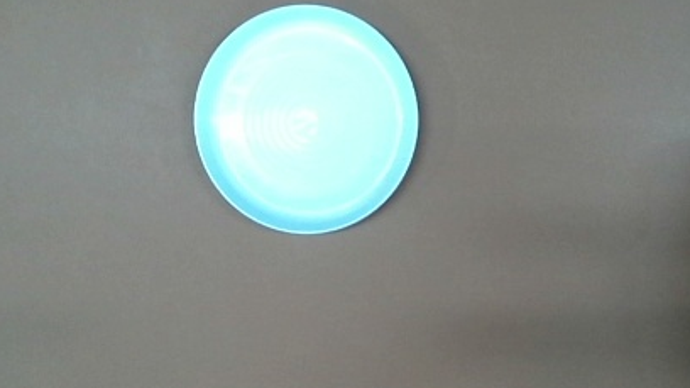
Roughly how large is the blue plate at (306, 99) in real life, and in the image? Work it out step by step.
Real span ≈ 18.5 cm
Opposite edges: (305, 5), (305, 232)
Span in pixels = 232 − 5 = 227 px
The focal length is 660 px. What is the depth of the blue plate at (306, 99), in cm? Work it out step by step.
Distance = focal length × real span / span in pixels = 660 × 18.5 / 227 = 53.8 cm
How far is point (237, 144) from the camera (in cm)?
55.5
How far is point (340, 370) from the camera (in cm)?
58.5
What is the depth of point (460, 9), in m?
0.54
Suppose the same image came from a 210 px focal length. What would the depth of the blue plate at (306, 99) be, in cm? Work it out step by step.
Distance = focal length × real span / span in pixels = 210 × 18.5 / 227 = 17.1 cm
